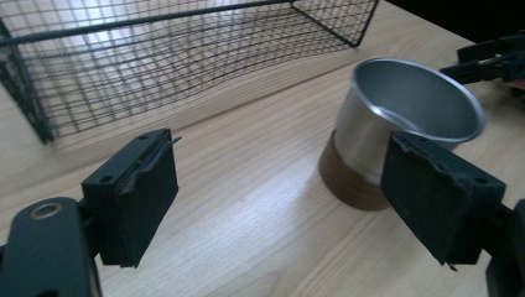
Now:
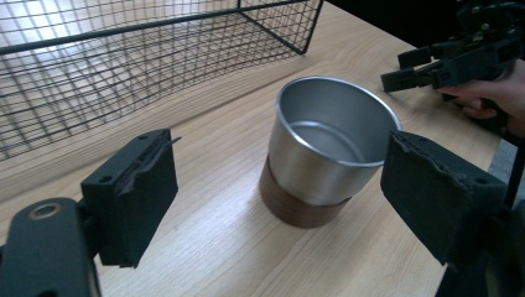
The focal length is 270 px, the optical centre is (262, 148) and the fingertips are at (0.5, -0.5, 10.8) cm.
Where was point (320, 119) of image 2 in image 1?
[385, 103]
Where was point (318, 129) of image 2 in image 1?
[384, 112]
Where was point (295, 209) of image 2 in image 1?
[359, 189]
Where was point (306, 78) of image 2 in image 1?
[377, 60]
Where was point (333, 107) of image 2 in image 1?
[401, 91]
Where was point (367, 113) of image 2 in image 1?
[438, 98]
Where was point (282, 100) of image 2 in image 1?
[357, 78]
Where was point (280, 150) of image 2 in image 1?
[352, 126]
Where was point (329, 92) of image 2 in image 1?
[399, 75]
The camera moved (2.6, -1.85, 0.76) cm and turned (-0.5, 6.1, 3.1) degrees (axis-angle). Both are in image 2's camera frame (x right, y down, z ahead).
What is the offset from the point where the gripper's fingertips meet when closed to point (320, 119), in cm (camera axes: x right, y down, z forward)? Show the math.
Match in image 1: (385, 103)
Lens distortion: small
With the camera's turn undone = (385, 103) rotated by (0.5, -6.1, -3.1) degrees = (349, 97)
Shift in x = 349 - 320 = 29 px
Pixels from centre = 349 - 262 = 87 px
Depth = (focal length · move right - pixels from centre · move ahead) / shift = (270 · 2.6 - 87 · 0.76) / 29 = (702 - 66.12) / 29 = 635.88 / 29 = 21.9 cm
Right of the camera = (x - centre x) · depth / focal length = (320 - 262) · 21.9 / 270 = 4.7 cm
Down from the camera = (y - centre y) · depth / focal length = (119 - 148) · 21.9 / 270 = -2.4 cm
From the fingertips = (right, down, depth) - fingertips = (4.7, -2.4, 21.9) - (0.5, -0.5, 10.8) = (4.2, -1.9, 11.1) cm
Would the fingertips close on that exact spot? no
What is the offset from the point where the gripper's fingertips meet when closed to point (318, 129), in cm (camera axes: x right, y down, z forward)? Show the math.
Match in image 1: (384, 112)
Lens distortion: small
With the camera's turn undone = (384, 112) rotated by (0.5, -6.1, -3.1) degrees = (349, 106)
Shift in x = 349 - 318 = 31 px
Pixels from centre = 349 - 262 = 87 px
Depth = (focal length · move right - pixels from centre · move ahead) / shift = (270 · 2.6 - 87 · 0.76) / 31 = (702 - 66.12) / 31 = 635.88 / 31 = 20.5 cm
Right of the camera = (x - centre x) · depth / focal length = (318 - 262) · 20.5 / 270 = 4.3 cm
Down from the camera = (y - centre y) · depth / focal length = (129 - 148) · 20.5 / 270 = -1.4 cm
From the fingertips = (right, down, depth) - fingertips = (4.3, -1.4, 20.5) - (0.5, -0.5, 10.8) = (3.8, -0.9, 9.7) cm
Would the fingertips close on that exact spot? no
